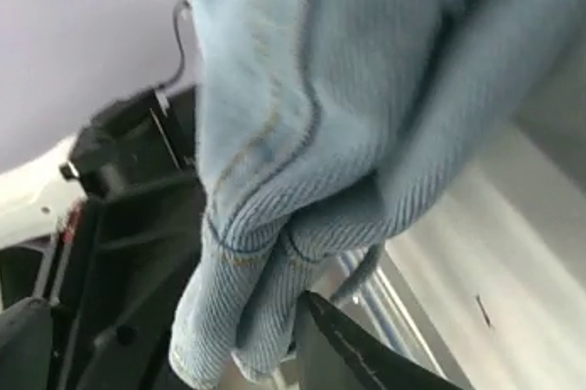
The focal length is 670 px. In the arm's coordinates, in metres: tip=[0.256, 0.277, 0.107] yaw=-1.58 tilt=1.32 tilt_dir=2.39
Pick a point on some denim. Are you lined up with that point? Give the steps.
Denim: pixel (348, 31)
Spot straight below the gripper: (272, 268)
Gap right in the picture ~ -0.038 m (as if seen from straight overhead; perspective puts the point's pixel right of the landing spot)
Gap up in the picture ~ 0.041 m
Picture right, in the arm's axes = (cos(yaw), sin(yaw)) = (cos(-1.58), sin(-1.58)) = (-0.009, -1.000)
Picture up, in the arm's axes = (-sin(yaw), cos(yaw)) = (1.000, -0.009)
Move = gap right * picture right + gap up * picture up = -0.038 * (-0.009, -1.000) + 0.041 * (1.000, -0.009) = (0.041, 0.038) m
Target = tip + move = (0.256, 0.277) + (0.041, 0.038) = (0.297, 0.315) m
Distance to move = sqrt(0.041**2 + 0.038**2) = 0.056 m
Lined up (within 0.02 m)? 0.056 >= 0.02, so no
